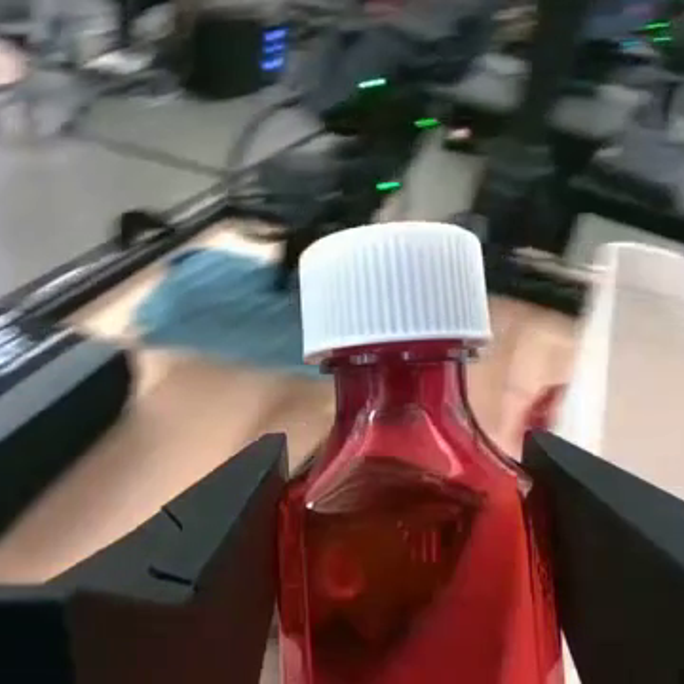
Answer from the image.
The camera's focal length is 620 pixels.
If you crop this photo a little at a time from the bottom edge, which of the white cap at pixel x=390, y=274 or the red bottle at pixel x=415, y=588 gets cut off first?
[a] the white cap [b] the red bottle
b
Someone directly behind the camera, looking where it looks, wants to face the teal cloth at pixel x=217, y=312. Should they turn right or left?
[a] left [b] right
a
